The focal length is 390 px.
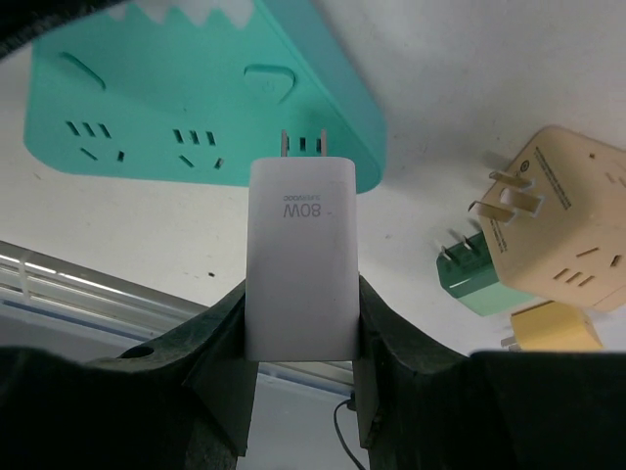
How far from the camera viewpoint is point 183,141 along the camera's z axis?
0.487ft

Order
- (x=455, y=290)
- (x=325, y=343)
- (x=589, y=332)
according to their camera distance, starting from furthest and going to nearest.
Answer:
(x=589, y=332), (x=455, y=290), (x=325, y=343)

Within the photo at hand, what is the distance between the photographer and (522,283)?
16.4cm

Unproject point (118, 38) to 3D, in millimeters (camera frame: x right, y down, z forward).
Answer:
(-60, -58, 114)

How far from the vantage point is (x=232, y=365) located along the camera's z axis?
0.306ft

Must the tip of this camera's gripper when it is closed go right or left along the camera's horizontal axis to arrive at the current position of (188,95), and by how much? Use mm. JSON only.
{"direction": "left", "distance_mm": 39}

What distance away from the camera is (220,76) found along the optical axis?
0.12 meters

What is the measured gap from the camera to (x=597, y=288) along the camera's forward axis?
0.16 meters

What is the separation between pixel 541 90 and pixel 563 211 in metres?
0.05

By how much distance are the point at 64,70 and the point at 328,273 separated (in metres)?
0.11

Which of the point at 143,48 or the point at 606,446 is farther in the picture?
the point at 143,48

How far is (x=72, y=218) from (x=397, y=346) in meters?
0.23

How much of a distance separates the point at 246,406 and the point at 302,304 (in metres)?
0.04

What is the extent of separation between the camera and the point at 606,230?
0.14 m

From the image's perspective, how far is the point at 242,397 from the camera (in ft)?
0.34

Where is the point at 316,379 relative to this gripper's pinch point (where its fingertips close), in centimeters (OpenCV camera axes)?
(0.1, 12.5, 22.8)

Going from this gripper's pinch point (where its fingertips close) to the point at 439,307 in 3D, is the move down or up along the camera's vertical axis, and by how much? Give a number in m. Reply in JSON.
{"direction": "down", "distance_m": 0.036}

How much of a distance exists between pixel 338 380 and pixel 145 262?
21.7 centimetres

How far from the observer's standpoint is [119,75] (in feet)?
0.41

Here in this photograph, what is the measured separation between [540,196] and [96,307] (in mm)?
319

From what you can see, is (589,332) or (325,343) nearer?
(325,343)

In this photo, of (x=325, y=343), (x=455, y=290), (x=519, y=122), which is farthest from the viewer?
(x=455, y=290)

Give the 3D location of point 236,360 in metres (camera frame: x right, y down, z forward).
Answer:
(-0.021, 0.032, 0.096)

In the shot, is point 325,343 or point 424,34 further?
point 424,34

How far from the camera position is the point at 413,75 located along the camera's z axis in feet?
0.52

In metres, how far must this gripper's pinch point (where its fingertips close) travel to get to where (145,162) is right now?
0.08

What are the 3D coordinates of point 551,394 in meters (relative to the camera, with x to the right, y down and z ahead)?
(0.019, 0.013, 0.031)
